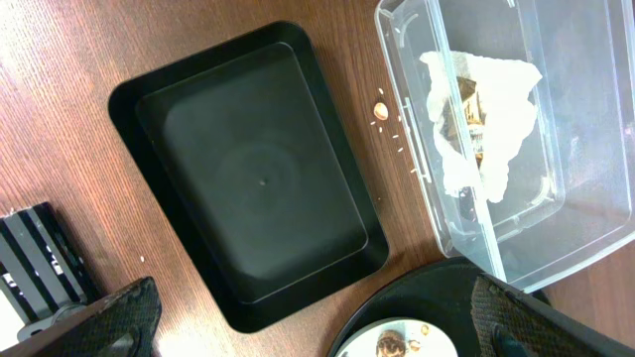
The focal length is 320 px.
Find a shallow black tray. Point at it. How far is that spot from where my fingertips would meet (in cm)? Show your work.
Where the fingertips would meet: at (315, 293), depth ≈ 9.5 cm
Shallow black tray: at (225, 119), depth ≈ 32.9 cm
Ahead = object depth - fingertip depth = 32.9 - 9.5 = 23.4 cm
Right of the fingertips ≈ -9.5 cm
Down from the fingertips ≈ -9.5 cm
Straight-line distance = sqrt(ahead^2 + right^2 + down^2) = sqrt(23.4^2 + (-9.5)^2 + (-9.5)^2) = 27.0 cm
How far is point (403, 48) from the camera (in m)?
0.34
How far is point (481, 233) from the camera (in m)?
0.31
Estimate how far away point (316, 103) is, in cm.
34.4
